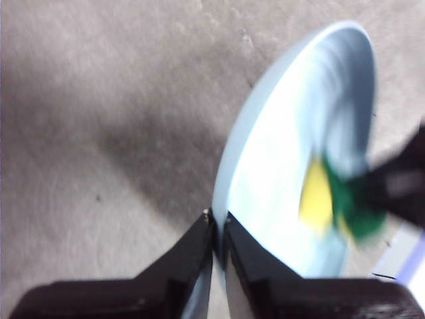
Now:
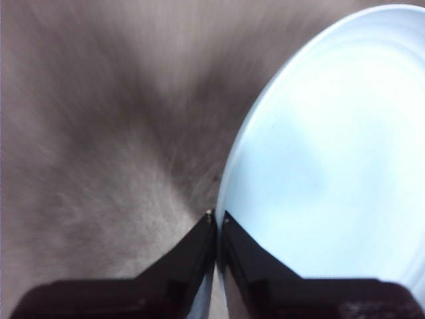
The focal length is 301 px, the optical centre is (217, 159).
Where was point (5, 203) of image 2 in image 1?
out of view
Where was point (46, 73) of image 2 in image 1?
out of view
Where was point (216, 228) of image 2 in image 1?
on the gripper
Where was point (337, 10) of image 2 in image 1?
[190, 50]
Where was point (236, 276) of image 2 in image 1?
on the gripper
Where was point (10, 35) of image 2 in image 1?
out of view
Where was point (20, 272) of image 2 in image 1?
out of view
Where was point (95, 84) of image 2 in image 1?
out of view
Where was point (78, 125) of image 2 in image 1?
out of view
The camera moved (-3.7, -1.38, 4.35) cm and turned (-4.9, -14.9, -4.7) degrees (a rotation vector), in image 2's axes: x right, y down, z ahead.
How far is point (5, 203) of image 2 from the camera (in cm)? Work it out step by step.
In image 1: out of view, so can't triangulate
Depth by eye ~ 20.1 cm
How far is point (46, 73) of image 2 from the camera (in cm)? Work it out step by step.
In image 1: out of view, so can't triangulate
Depth by eye ~ 21.3 cm
